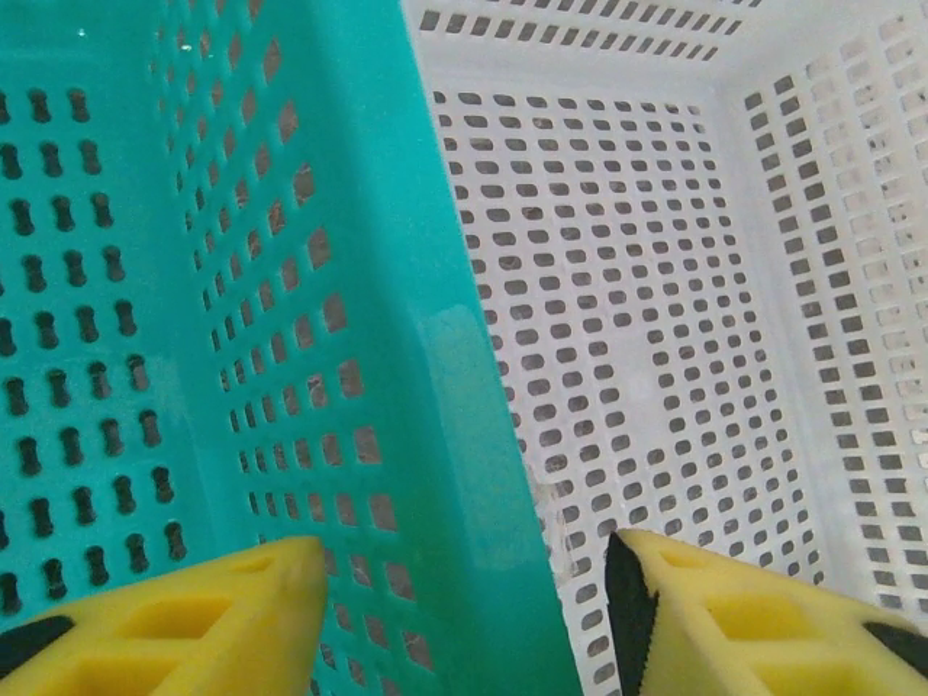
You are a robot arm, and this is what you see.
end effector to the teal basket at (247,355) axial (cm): 4.8
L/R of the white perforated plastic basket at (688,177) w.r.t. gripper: right
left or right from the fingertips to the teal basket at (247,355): left
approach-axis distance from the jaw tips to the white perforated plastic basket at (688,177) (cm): 20.8
